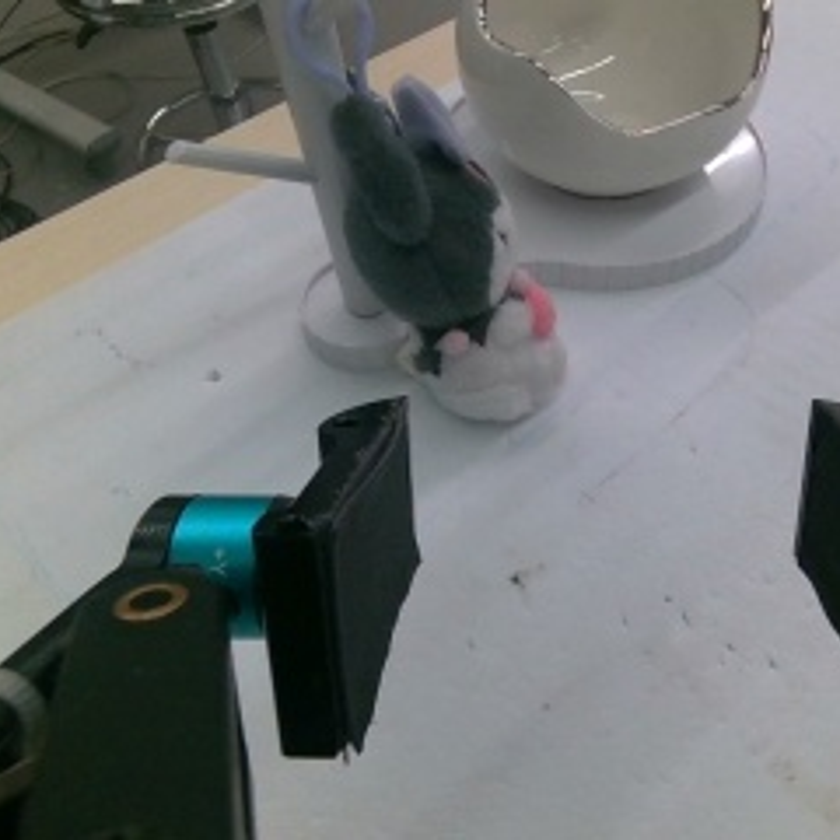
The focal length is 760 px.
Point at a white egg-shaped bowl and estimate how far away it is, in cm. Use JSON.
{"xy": [610, 82], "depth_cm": 36.7}
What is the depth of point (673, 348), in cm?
32.3
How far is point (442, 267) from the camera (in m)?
0.24
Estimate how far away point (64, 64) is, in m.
1.57
